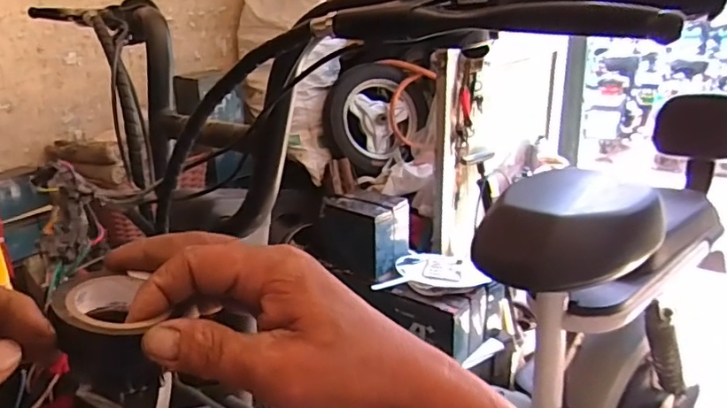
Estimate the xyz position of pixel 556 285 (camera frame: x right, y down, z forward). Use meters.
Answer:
(0.262, 0.112, 0.781)

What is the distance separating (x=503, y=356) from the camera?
4.901ft

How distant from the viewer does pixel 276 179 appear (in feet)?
1.296

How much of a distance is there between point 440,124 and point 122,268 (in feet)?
4.390

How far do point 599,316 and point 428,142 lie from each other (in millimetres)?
885

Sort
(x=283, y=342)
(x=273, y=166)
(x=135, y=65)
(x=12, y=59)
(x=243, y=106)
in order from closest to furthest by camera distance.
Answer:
(x=283, y=342) < (x=273, y=166) < (x=12, y=59) < (x=135, y=65) < (x=243, y=106)

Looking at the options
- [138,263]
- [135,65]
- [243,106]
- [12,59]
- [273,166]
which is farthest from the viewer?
[243,106]

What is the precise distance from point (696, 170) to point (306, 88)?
117.4 centimetres

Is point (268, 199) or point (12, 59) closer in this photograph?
point (268, 199)

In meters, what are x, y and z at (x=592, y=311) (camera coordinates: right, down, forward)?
(0.348, 0.165, 0.876)

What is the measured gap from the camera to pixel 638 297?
0.890 meters

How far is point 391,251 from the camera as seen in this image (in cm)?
145.8

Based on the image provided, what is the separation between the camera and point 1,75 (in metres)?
1.319

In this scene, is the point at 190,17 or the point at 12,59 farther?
the point at 190,17

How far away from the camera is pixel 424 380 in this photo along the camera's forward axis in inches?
10.36

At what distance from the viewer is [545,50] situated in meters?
2.000

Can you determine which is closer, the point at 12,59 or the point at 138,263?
the point at 138,263

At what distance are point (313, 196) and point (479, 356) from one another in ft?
2.415

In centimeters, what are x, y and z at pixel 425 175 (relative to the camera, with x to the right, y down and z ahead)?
(18.7, -8.7, 172.1)

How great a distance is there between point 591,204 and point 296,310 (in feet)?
2.306

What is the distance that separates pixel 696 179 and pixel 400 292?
26.05 inches

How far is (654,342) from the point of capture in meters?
0.997

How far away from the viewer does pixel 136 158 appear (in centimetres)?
41.5
